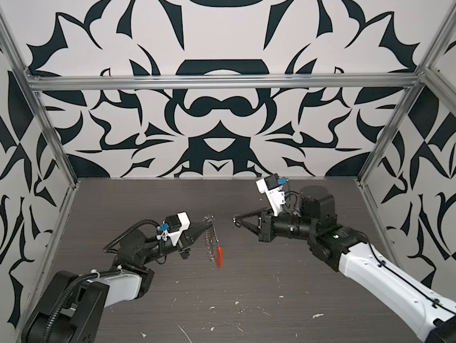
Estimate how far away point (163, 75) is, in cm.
96.0
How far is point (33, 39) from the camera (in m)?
0.875
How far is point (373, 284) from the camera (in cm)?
52.7
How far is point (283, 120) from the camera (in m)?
1.095
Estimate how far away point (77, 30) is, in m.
0.858
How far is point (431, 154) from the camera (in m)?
0.916
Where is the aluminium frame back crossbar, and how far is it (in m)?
(406, 82), 0.965 m
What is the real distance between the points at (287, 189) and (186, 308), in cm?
47.2
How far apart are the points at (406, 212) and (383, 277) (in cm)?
63.9
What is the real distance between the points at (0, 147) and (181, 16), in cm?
61.7
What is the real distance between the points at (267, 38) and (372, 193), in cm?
75.7
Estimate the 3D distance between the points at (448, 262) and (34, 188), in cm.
127.4
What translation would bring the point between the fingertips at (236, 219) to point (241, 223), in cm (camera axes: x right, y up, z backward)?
1.3, -1.1, 1.1
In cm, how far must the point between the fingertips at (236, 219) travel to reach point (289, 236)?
14.0
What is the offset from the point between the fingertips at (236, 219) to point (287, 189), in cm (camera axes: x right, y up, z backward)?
10.7, 6.9, 7.8
